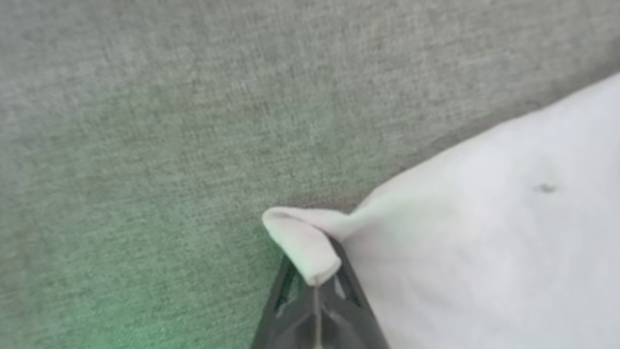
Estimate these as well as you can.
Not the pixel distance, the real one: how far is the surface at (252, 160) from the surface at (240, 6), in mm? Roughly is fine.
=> 41
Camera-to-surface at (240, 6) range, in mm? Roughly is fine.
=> 101
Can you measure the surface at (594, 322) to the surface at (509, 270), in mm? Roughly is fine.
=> 31
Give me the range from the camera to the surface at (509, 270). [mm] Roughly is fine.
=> 96
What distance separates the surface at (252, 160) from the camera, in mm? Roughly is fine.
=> 100
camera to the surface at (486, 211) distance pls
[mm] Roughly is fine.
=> 95
